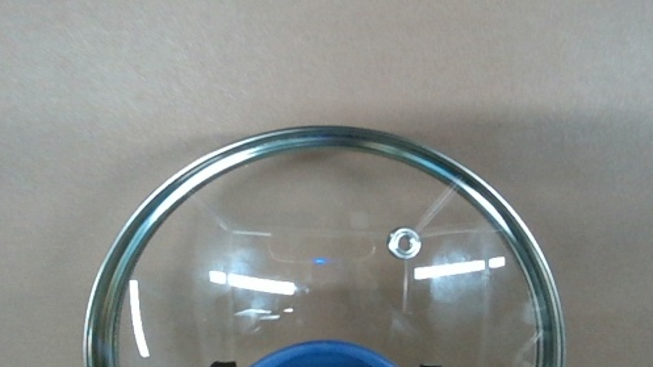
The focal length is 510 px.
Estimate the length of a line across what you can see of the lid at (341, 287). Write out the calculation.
Real span ~ 16.3 cm
Edge pixels: (97, 280), (556, 294)
Apparent span = sqrt((556 - 97)**2 + (294 - 280)**2) = 459 px
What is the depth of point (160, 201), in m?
0.175
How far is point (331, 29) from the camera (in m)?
0.217
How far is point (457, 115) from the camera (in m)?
0.228
